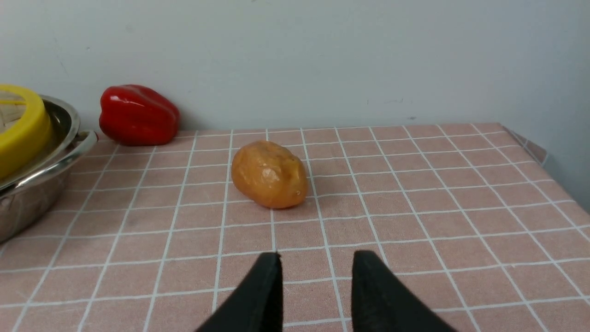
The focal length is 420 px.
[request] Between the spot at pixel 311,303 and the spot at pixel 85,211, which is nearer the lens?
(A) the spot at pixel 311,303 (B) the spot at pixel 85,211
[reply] A
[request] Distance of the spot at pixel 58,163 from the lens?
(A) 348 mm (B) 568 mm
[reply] A
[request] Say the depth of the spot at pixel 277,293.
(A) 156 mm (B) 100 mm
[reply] B
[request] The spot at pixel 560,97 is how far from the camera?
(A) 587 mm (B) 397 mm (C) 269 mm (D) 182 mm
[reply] A
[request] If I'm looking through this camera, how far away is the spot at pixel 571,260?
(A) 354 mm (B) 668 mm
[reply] A
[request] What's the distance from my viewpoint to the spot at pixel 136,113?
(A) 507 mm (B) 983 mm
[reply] A
